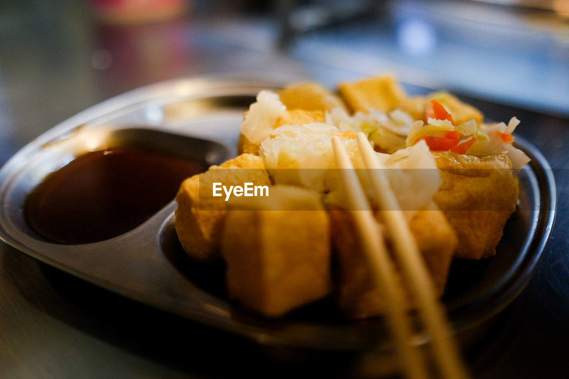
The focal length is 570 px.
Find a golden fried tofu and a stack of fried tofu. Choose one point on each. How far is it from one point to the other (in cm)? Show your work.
Golden fried tofu: at (278, 249), depth: about 16.5 cm
Stack of fried tofu: at (323, 235), depth: about 16.9 cm
Difference in the image plane: about 1.4 cm
Depth difference = 16.9 - 16.5 = 0.4 cm
Straight-line distance = sqrt(difference in the image plane^2 + depth difference^2) = sqrt(1.4^2 + 0.4^2) = 1.5 cm
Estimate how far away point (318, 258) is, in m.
0.169
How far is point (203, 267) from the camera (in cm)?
19.7
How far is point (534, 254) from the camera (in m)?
0.188
